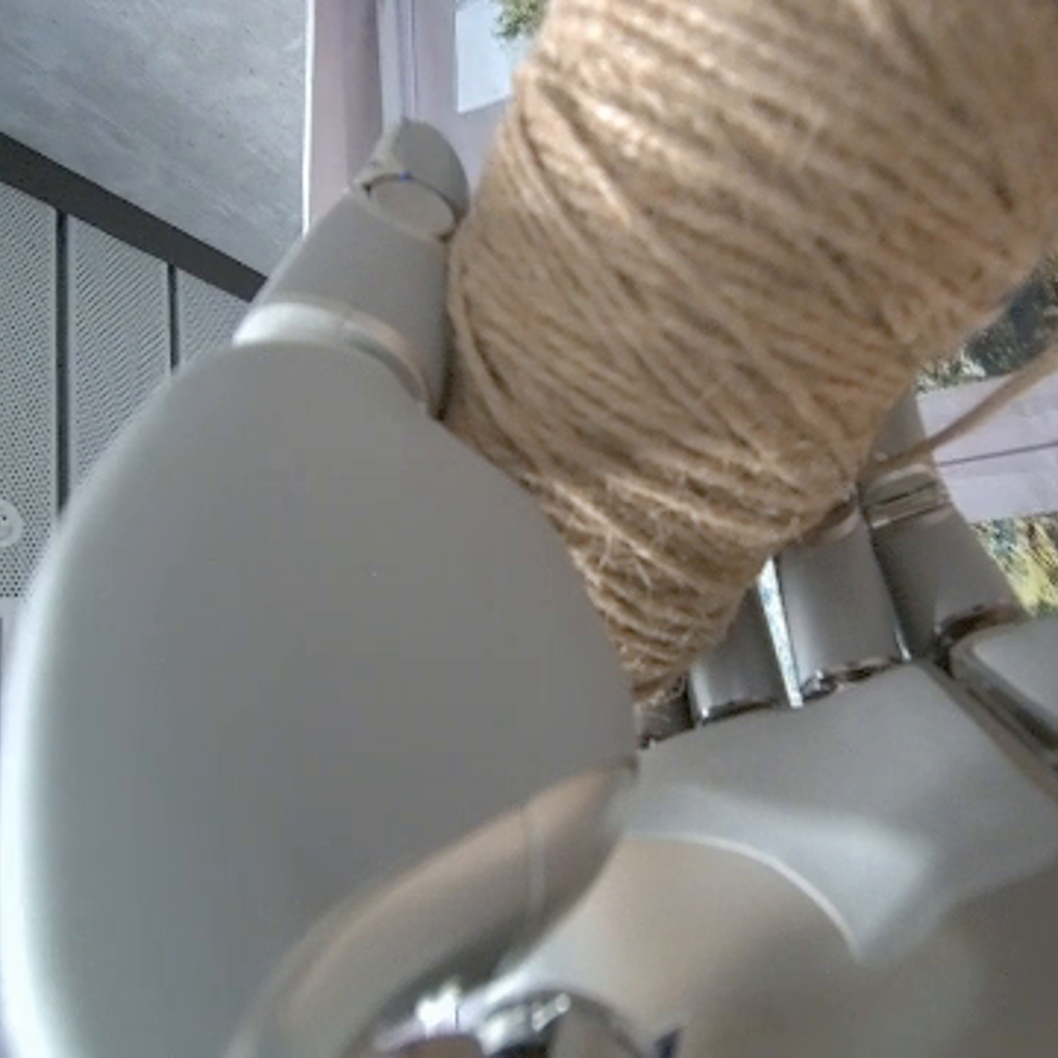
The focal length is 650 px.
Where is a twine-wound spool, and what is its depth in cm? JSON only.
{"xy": [789, 171], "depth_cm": 6.3}
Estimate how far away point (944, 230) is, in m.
0.067
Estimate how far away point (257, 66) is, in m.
1.017
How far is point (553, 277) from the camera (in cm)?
7.3
